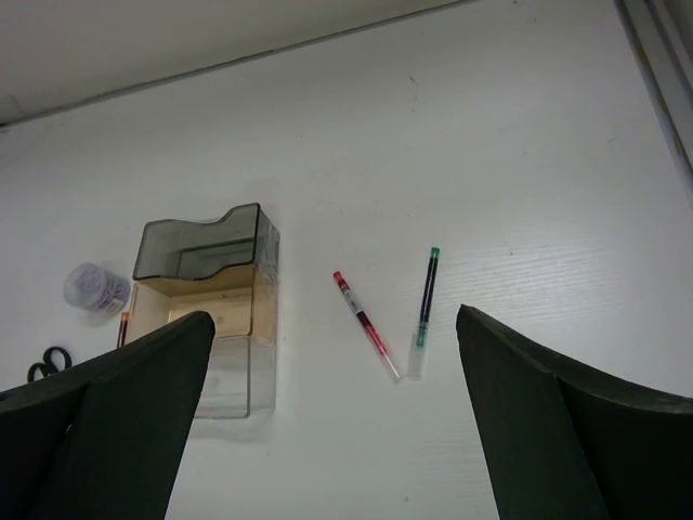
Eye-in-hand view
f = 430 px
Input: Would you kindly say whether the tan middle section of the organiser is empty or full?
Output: It looks empty.
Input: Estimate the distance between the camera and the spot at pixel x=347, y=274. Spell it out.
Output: five hundred one millimetres
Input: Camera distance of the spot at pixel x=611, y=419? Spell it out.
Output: sixty-two millimetres
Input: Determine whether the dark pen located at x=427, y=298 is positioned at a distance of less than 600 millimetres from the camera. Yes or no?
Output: yes
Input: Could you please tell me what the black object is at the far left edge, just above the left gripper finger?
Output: It is a pair of black loops that look like scissor handles.
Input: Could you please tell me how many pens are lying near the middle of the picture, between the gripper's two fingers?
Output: Two pens.
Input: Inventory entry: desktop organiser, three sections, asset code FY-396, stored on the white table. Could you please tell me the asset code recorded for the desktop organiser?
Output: The asset code recorded for the desktop organiser is FY-396.
